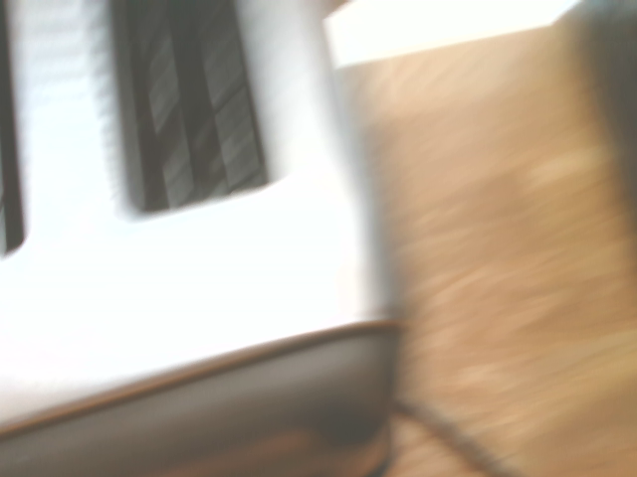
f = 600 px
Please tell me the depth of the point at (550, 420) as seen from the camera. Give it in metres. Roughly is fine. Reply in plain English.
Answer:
The range from the camera to the point at (550, 420) is 0.29 m.
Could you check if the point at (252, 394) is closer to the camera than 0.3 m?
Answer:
yes
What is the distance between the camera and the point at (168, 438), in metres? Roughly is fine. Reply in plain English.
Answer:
From where the picture was taken, the point at (168, 438) is about 0.14 m away.
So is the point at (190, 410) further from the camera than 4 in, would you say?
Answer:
yes
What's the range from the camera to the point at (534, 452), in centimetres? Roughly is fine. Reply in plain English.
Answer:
The point at (534, 452) lies at roughly 29 cm from the camera.
